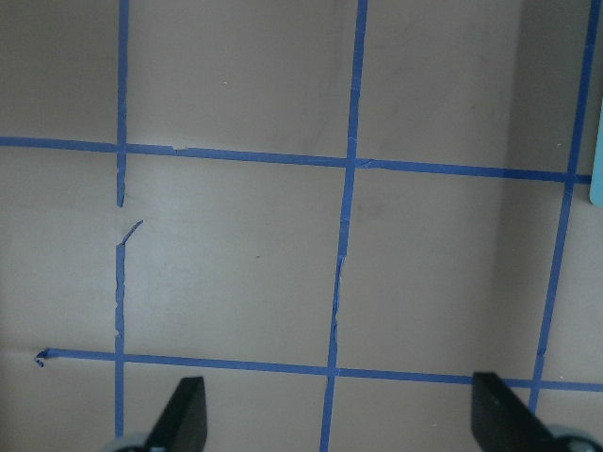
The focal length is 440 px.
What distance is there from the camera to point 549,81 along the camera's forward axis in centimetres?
45.5

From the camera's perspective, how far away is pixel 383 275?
0.488m

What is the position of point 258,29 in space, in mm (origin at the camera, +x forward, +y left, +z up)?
(447, 50, 199)

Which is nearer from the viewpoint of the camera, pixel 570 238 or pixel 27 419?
pixel 570 238

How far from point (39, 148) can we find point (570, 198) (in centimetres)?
57.8

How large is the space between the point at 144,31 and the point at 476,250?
16.65 inches

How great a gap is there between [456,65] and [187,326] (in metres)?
0.408

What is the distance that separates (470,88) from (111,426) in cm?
56.1

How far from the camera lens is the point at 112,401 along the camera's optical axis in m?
0.513

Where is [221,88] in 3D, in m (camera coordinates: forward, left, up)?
(0.456, 0.089, 0.141)

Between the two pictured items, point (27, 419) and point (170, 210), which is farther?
point (27, 419)

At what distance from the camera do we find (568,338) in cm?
50.0

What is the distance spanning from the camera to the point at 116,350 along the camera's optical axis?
0.503m

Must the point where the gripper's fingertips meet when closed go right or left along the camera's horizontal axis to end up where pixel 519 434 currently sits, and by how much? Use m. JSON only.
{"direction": "right", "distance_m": 0.044}

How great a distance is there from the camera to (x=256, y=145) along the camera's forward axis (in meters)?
0.465

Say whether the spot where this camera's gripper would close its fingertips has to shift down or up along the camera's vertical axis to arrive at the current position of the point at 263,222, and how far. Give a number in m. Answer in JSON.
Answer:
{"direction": "up", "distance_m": 0.060}

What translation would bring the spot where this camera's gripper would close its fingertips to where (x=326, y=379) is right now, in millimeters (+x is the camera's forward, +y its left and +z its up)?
(348, -12, -122)

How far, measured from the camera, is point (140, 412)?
515 mm

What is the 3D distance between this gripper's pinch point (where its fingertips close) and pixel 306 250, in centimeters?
32.6

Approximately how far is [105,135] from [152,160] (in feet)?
0.180

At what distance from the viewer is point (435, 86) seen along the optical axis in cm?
45.6

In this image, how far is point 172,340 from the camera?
19.71 inches

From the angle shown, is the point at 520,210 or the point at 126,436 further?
the point at 126,436

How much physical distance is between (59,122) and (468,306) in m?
0.490

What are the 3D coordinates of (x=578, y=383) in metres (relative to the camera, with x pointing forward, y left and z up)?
(0.509, -0.319, -0.189)
